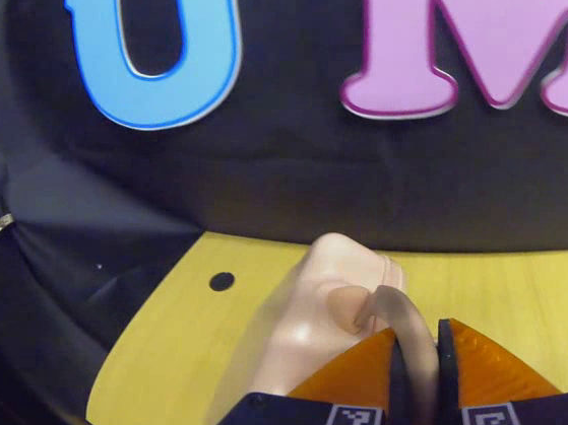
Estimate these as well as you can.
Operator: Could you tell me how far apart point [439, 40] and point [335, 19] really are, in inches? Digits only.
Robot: 4.0
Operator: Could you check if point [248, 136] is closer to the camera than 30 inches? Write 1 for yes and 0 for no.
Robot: 1
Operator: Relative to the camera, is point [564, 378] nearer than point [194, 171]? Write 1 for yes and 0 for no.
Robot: 1
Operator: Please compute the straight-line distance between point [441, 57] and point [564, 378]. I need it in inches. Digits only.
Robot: 18.3
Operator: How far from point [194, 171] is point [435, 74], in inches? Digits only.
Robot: 15.1
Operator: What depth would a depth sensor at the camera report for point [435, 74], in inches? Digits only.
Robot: 10.0
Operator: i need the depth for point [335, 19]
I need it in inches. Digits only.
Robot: 9.9
